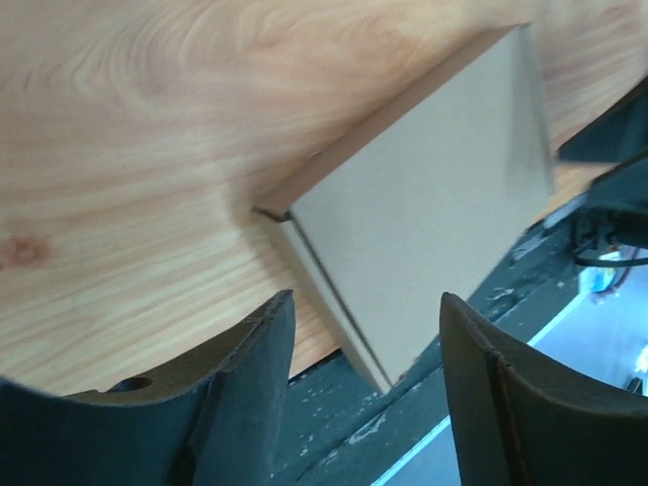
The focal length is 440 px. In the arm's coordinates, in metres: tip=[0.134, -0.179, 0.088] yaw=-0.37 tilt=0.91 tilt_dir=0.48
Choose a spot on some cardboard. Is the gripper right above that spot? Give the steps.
Cardboard: at (399, 217)
Spot straight below the gripper: (252, 247)
Error right in the image ≈ 0.069 m
Error up in the image ≈ 0.012 m
Image right, in the arm's axes = (cos(yaw), sin(yaw)) = (cos(-0.37), sin(-0.37)) = (0.932, -0.362)
Image up, in the arm's axes = (-sin(yaw), cos(yaw)) = (0.362, 0.932)
Move = error right · image right + error up · image up = 0.069 · (0.932, -0.362) + 0.012 · (0.362, 0.932) = (0.069, -0.014) m
Target = tip + move = (0.134, -0.179) + (0.069, -0.014) = (0.203, -0.193) m
Distance to move = √(0.069² + (-0.014)²) = 0.070 m
Lined up (within 0.02 m)? 0.070 ≥ 0.02, so no
